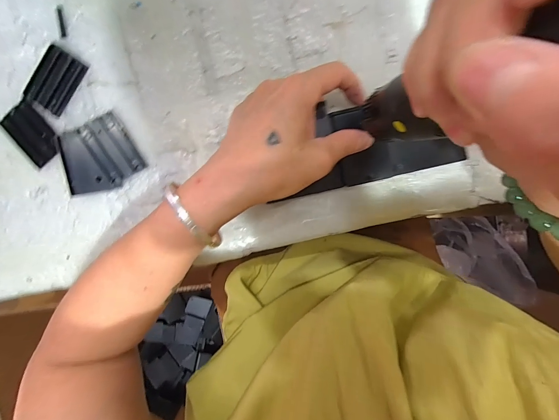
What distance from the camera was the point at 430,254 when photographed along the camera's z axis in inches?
15.57

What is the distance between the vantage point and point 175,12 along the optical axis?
8.97 inches

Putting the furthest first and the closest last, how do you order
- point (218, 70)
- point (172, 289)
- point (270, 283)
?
point (270, 283) > point (218, 70) > point (172, 289)

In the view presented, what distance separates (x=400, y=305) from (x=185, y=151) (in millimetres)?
225

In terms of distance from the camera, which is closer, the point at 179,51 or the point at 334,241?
the point at 179,51

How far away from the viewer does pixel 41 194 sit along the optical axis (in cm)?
24.9

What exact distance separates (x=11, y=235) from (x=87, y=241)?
71 millimetres

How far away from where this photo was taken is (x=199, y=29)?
231 millimetres

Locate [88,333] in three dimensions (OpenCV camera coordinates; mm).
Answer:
(-136, 87, 197)

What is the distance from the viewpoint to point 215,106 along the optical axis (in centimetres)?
24.1

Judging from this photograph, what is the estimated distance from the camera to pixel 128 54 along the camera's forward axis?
9.14 inches

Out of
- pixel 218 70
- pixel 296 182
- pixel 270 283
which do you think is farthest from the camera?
pixel 270 283

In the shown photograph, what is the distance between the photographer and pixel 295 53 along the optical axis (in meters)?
0.239

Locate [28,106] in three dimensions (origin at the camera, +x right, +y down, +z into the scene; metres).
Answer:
(-0.222, -0.092, 0.233)

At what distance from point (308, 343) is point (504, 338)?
0.110 metres

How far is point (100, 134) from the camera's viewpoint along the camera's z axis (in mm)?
234

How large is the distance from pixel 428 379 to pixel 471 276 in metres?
0.939

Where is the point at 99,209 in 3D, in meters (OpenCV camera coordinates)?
(-0.167, -0.001, 0.251)

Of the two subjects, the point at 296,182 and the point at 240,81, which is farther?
the point at 240,81

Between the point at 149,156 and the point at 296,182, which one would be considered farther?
the point at 149,156

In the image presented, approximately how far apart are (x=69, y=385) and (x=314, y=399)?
16.9cm

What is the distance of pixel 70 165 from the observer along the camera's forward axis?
0.232 m

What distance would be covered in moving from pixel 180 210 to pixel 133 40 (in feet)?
0.553
